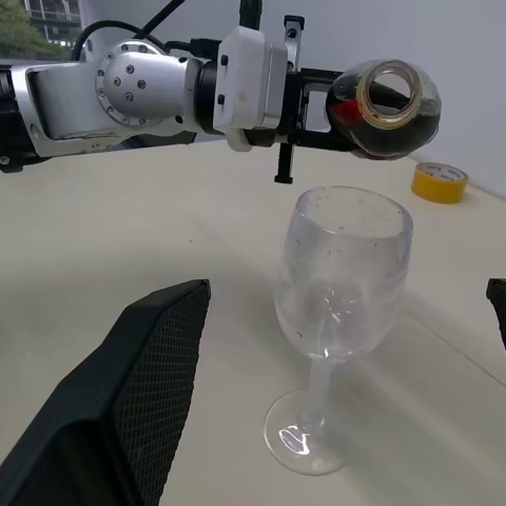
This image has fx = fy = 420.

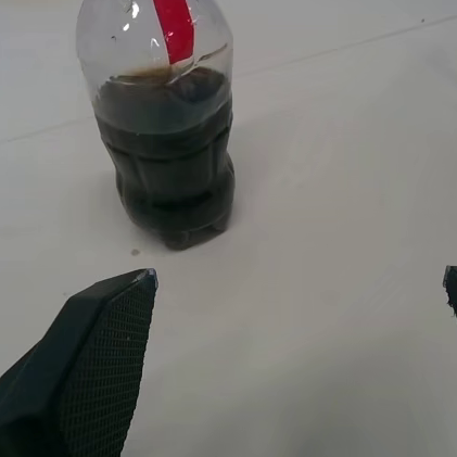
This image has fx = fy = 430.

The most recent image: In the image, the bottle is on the left.
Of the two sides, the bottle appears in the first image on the right.
